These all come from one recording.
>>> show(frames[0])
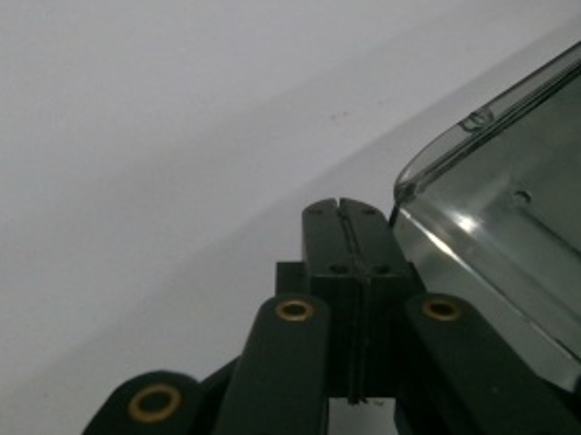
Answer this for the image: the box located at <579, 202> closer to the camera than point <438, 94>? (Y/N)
Y.
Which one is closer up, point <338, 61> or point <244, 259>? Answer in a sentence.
It's point <244, 259>.
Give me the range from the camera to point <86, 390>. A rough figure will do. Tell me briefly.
Estimated at 11 cm.
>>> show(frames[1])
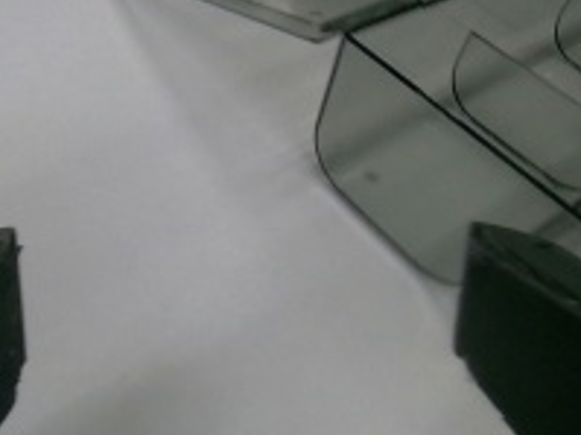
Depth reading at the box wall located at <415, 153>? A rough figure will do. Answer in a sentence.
I'd say 16 cm.
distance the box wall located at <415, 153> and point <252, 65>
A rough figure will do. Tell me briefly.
Approximately 8 cm.
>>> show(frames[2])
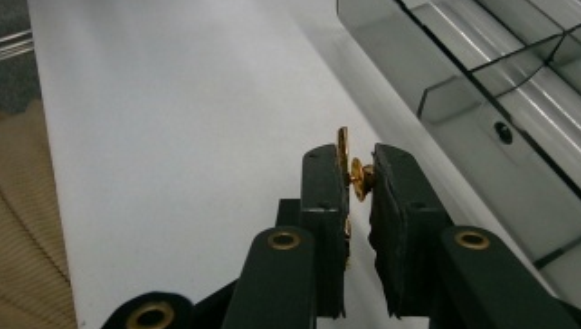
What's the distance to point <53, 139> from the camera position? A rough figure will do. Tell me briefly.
15 cm from the camera.
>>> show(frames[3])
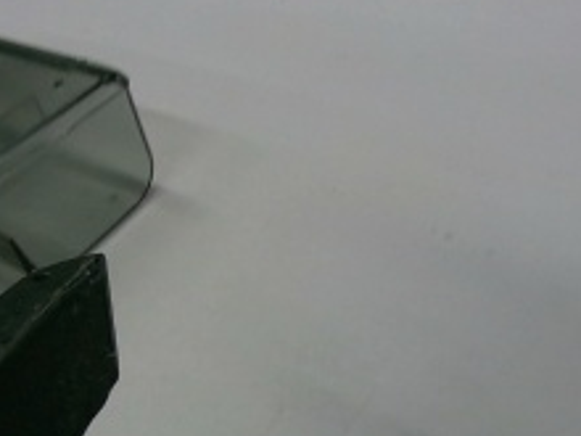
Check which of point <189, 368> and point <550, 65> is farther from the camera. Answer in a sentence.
That would be point <550, 65>.
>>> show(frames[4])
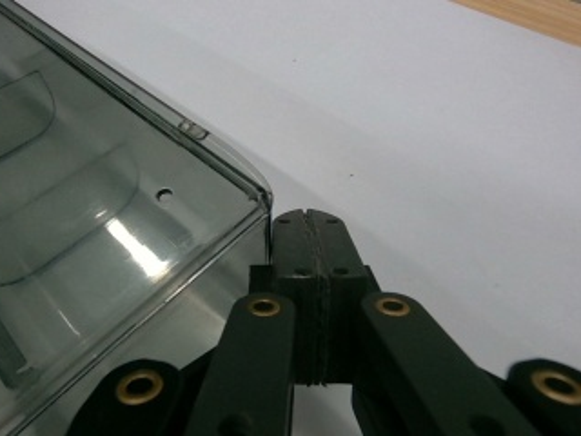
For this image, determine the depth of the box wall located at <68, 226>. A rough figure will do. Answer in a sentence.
I'd say 13 cm.
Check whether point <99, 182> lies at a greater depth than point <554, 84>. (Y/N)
N.
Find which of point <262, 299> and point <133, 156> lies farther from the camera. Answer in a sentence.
I think point <133, 156>.
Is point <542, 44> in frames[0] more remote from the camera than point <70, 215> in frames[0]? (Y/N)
Y.
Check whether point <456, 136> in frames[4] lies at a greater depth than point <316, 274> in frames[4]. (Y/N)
Y.
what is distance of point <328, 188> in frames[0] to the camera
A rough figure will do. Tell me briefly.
Close to 15 cm.
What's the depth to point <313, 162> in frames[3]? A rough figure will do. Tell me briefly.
23 cm.
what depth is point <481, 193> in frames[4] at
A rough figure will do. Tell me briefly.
Approximately 15 cm.
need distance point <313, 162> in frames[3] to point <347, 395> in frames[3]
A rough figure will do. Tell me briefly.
~10 cm
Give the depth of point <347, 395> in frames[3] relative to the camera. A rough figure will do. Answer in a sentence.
I'd say 15 cm.
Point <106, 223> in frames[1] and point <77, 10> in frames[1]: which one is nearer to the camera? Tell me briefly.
Looks like point <106, 223> in frames[1].
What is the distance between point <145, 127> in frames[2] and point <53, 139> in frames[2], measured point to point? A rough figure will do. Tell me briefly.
Close to 3 cm.
